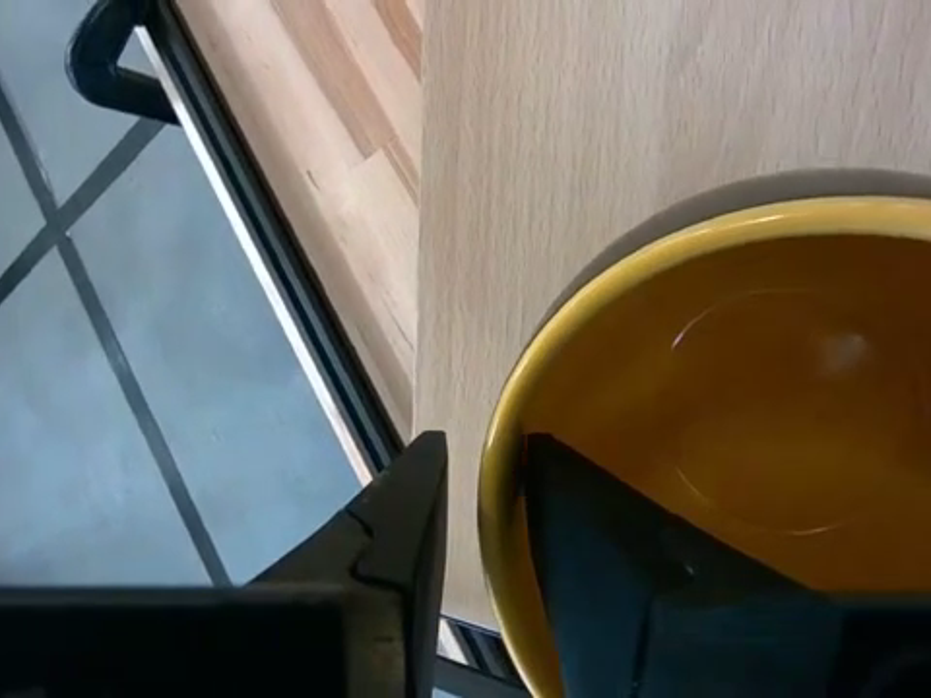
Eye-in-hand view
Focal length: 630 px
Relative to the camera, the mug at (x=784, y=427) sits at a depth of 0.14m.
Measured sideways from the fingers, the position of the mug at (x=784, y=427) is 0.07m to the right.
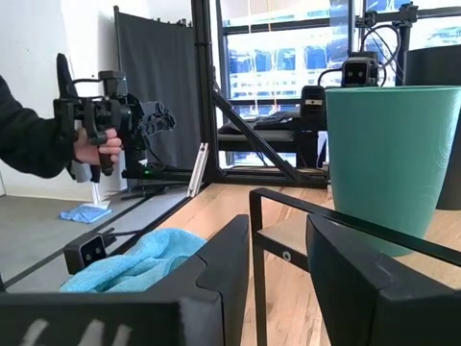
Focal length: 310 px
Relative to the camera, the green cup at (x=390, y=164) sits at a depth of 0.17m.
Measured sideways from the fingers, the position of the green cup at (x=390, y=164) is 0.06m to the right.
